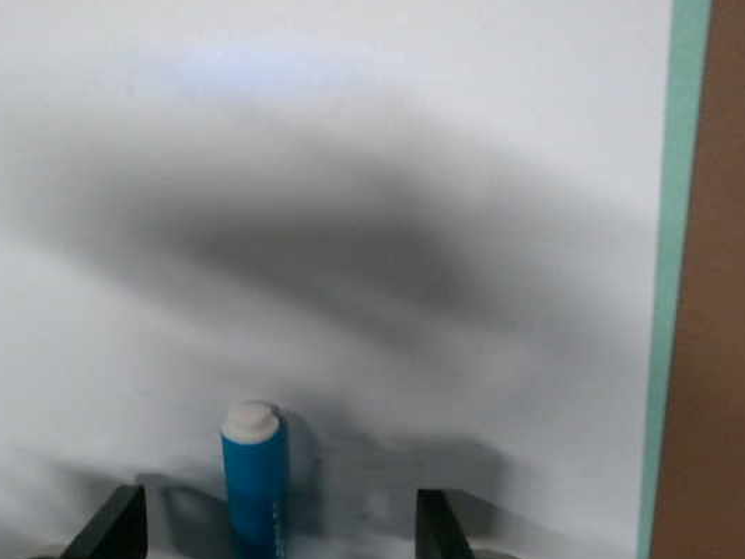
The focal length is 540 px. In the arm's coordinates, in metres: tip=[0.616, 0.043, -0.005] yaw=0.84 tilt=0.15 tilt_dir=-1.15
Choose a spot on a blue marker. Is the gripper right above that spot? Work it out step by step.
Blue marker: pixel (255, 535)
Spot straight below the gripper: (285, 509)
Offset right in the image ~ -0.006 m
Offset up in the image ~ 0.004 m
Image right, in the arm's axes = (cos(yaw), sin(yaw)) = (cos(0.84), sin(0.84)) = (0.667, 0.745)
Image up, in the arm's axes = (-sin(yaw), cos(yaw)) = (-0.745, 0.667)
Move = offset right * image right + offset up * image up = -0.006 * (0.667, 0.745) + 0.004 * (-0.745, 0.667) = (-0.007, -0.002) m
New position = tip + move = (0.616, 0.043) + (-0.007, -0.002) = (0.609, 0.041) m
Distance to move = sqrt((-0.007)**2 + (-0.002)**2) = 0.007 m
Lined up (within 0.02 m)? 0.007 < 0.02, so yes
